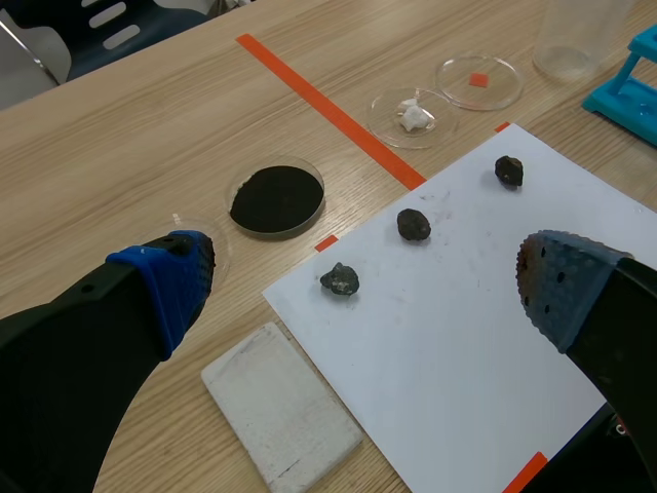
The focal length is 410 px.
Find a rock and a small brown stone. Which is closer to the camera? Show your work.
Rock: pixel (341, 279), depth ≈ 30.0 cm
Small brown stone: pixel (509, 174), depth ≈ 34.9 cm
Compare the depths: 30.0 < 34.9
Answer: rock
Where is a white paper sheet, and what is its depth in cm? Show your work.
Position in the image: (434, 356)
Edges: (413, 192), (584, 422)
Span in pixels = √((584 - 413)² + (422 - 192)²) = 287 px
Real span ≈ 21.1 cm
Distance = focal length · real span / span in pixels = 410 · 21.1 / 287 = 30.1 cm
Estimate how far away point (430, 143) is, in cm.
39.1
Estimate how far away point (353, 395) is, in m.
0.270
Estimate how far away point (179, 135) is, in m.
0.420
